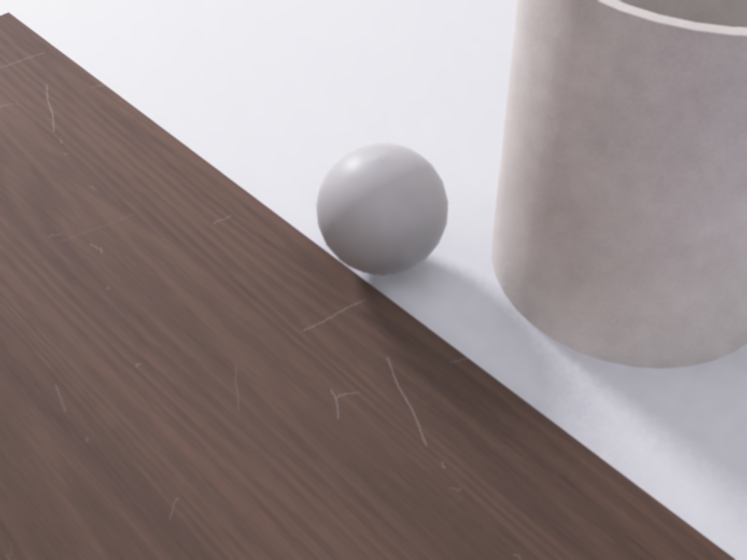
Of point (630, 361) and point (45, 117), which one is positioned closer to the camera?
point (630, 361)

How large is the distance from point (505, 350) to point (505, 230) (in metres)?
0.035

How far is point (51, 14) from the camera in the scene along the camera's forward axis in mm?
401

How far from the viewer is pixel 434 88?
1.179ft

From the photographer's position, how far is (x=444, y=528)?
0.228 metres

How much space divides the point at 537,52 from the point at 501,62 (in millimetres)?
153

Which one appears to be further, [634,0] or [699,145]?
[634,0]

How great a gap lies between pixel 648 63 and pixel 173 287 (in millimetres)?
157

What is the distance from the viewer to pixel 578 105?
216mm

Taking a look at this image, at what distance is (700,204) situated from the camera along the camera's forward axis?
0.219m

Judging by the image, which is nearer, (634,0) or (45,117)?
(634,0)

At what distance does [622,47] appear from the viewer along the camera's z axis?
0.198 m

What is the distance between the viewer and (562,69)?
0.215 m

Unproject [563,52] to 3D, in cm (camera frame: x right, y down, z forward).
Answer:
(4.3, -5.2, 21.2)

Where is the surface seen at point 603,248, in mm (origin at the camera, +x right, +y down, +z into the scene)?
(59, -8, 237)

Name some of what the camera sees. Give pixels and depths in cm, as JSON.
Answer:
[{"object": "ball", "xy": [382, 208], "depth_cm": 26.0}]

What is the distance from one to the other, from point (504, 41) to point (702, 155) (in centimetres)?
18.7

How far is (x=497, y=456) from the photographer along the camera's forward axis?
24.2 cm
